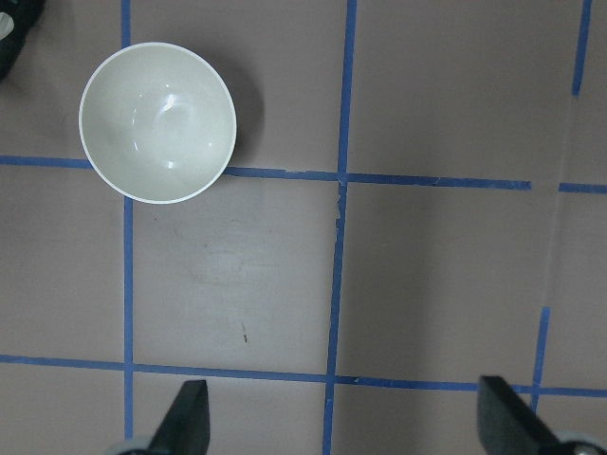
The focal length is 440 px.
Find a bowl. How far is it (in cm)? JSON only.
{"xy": [156, 118], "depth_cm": 48.0}
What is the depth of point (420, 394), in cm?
51.8
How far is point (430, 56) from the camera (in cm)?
46.4
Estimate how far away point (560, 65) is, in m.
0.461
